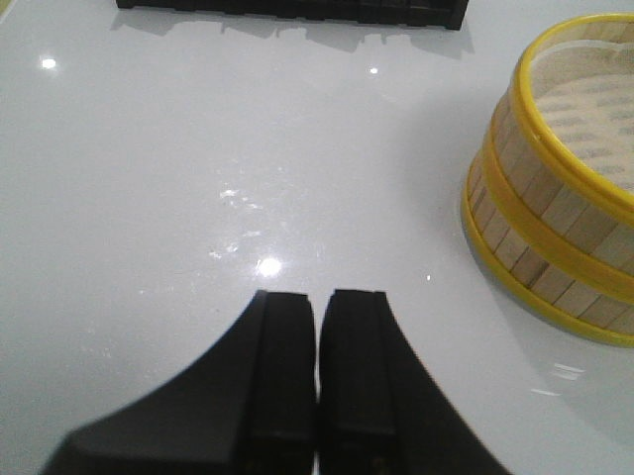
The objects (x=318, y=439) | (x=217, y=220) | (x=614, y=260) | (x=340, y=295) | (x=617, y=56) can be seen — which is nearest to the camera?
(x=318, y=439)

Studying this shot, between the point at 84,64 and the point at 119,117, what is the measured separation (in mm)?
94

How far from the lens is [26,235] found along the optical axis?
37.7 cm

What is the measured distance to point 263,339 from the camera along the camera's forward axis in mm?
92

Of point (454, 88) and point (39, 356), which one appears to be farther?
point (454, 88)

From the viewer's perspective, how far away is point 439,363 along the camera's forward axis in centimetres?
33.5

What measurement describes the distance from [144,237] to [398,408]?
0.341 m

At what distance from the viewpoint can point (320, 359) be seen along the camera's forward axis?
10.5 centimetres

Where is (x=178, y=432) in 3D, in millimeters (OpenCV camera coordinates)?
(-18, 29, 65)

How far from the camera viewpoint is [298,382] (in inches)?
3.19

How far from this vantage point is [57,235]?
1.242 ft

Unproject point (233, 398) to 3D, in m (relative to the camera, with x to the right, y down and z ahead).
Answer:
(-0.013, 0.027, 0.073)

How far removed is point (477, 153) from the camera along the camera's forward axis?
1.363 ft

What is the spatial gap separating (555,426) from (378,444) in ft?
0.988

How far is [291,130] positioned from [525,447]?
317 millimetres

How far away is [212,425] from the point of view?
0.067 meters

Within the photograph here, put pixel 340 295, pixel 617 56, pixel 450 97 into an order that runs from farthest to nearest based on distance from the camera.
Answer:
pixel 450 97 > pixel 617 56 > pixel 340 295

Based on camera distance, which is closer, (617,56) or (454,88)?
(617,56)

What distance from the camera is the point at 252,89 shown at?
496mm

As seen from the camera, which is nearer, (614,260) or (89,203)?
(614,260)

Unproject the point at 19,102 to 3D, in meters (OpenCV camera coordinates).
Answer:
(-0.284, -0.108, 0.466)

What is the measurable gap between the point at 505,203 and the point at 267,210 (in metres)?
0.184

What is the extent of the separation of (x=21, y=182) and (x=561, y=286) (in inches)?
16.74
